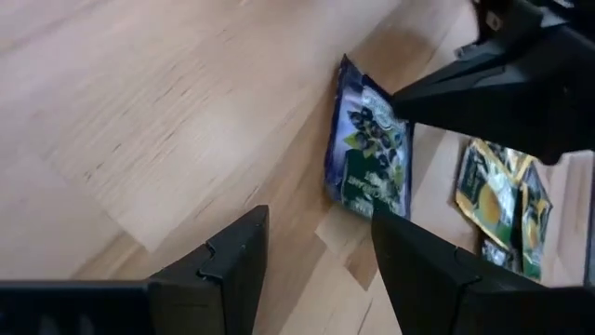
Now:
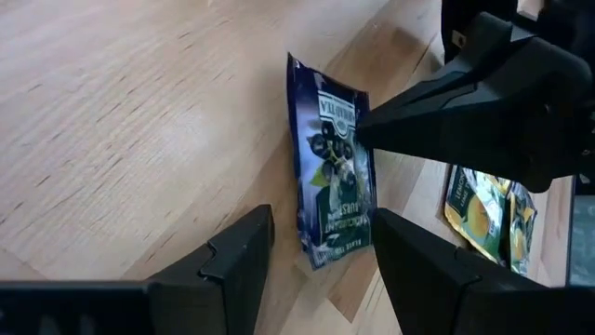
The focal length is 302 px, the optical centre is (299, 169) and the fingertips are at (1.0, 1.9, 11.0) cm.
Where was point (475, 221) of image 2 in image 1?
[486, 209]
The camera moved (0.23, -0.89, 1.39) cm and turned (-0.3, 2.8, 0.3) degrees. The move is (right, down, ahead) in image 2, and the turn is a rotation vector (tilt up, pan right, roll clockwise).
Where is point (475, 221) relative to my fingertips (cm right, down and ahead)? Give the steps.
Match in image 1: (486, 209)
Lens distortion: small
With the camera's turn undone = (486, 209) rotated by (0.3, -2.8, -0.3) degrees = (466, 205)
Shift in y = 205 - 221 = -16 px
Pixels from centre = 205 - 169 = 36 px
Depth = (focal length * move down - pixels from centre * move ahead) / shift = (302 * (-0.89) - 36 * 1.39) / (-16) = (-268.78 - 50.04) / (-16) = -318.82 / (-16) = 19.9 cm
Right of the camera = (x - centre x) * depth / focal length = (475 - 299) * 19.9 / 302 = 11.6 cm
Down from the camera = (y - centre y) * depth / focal length = (221 - 169) * 19.9 / 302 = 3.4 cm
From the fingertips = (right, down, depth) - fingertips = (11.6, 3.4, 19.9) - (1.0, 1.9, 11.0) = (10.6, 1.5, 8.9) cm
Between the fingers? no
